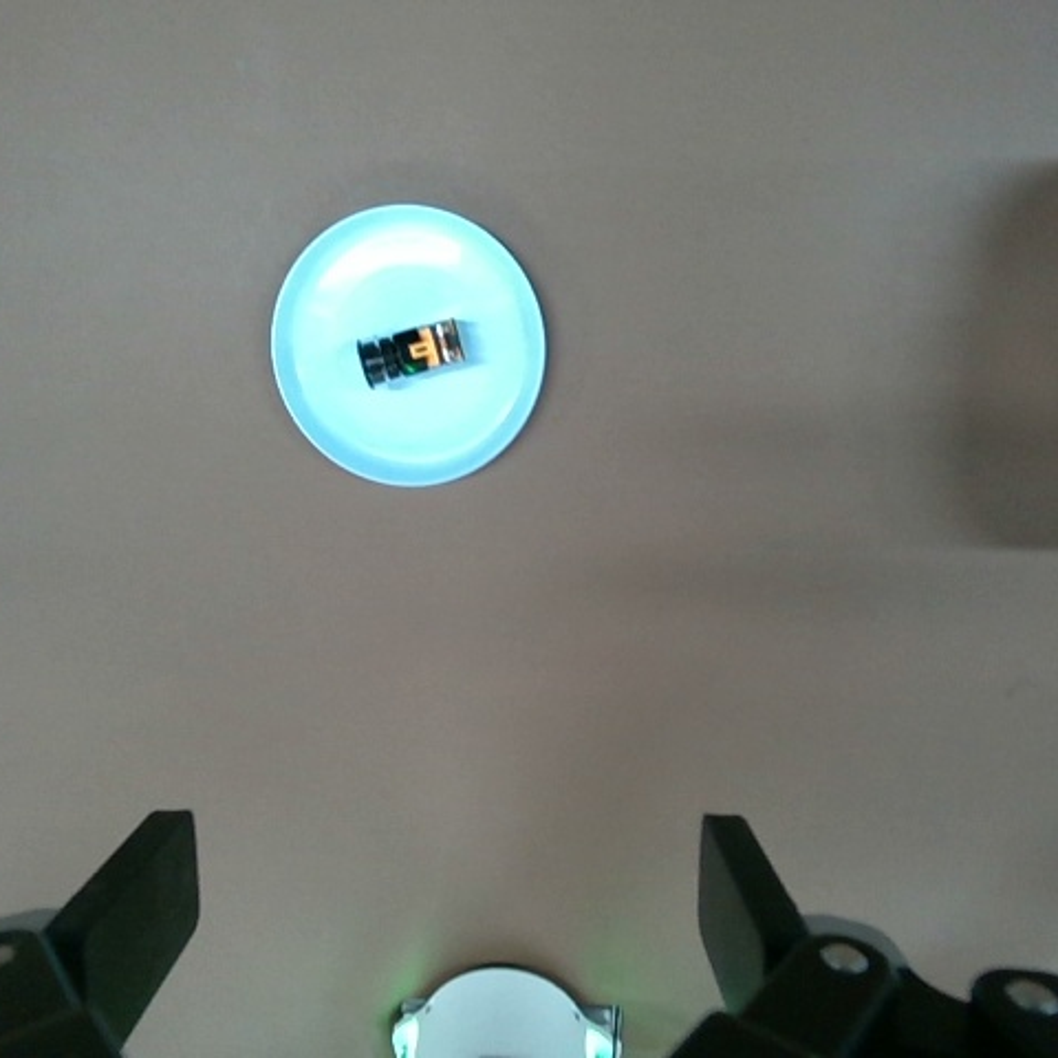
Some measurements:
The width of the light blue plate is 18 cm.
